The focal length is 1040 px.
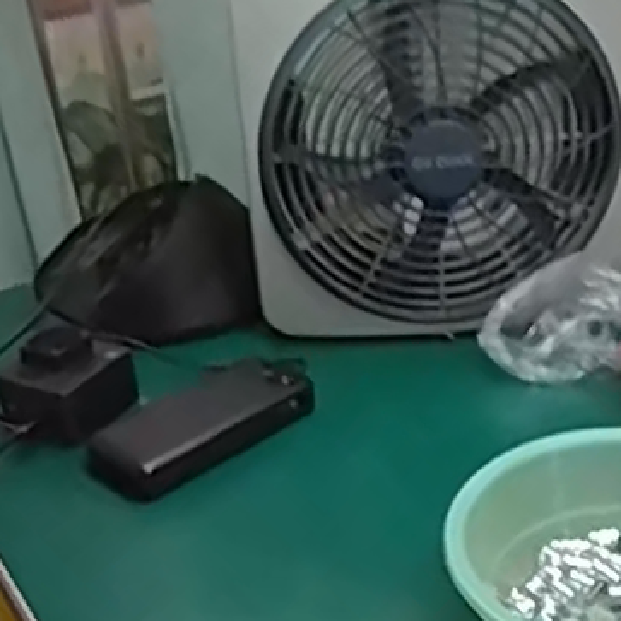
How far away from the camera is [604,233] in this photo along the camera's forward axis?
82.7 centimetres

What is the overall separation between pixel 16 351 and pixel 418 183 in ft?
1.082

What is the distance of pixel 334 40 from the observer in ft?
2.514

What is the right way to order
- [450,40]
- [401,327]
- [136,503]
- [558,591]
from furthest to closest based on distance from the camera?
[401,327] → [450,40] → [136,503] → [558,591]

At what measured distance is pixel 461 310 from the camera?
0.862 metres

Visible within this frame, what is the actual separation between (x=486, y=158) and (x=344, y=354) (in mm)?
205

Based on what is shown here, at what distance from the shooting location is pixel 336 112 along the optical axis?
790 millimetres

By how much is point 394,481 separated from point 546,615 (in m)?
0.234

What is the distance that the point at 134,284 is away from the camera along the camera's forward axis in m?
0.930

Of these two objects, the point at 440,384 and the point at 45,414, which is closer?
the point at 45,414

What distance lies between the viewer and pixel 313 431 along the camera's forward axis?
2.559 feet

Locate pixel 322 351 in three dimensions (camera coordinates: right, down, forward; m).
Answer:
(0.010, 0.035, 0.879)

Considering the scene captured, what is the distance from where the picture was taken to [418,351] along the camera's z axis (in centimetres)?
86.3

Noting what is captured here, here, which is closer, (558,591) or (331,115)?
(558,591)

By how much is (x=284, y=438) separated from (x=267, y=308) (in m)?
0.150

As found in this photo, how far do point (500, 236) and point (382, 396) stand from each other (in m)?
0.157

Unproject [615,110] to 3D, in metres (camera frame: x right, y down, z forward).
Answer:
(0.230, -0.151, 0.792)

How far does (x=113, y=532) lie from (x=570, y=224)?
0.425 meters

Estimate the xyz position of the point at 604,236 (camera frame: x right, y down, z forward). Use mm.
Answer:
(234, -58, 828)

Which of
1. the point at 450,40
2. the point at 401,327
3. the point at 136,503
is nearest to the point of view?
the point at 136,503

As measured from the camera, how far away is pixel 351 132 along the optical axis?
800mm

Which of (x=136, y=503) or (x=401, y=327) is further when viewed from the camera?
(x=401, y=327)

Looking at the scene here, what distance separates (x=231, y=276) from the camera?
0.934m
